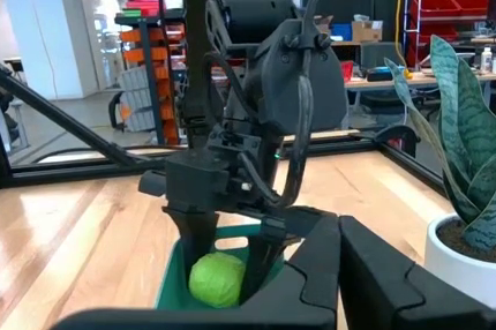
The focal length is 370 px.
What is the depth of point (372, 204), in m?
0.548
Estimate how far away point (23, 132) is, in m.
3.414
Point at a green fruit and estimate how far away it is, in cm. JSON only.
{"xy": [217, 275], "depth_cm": 31.3}
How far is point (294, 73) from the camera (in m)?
0.253
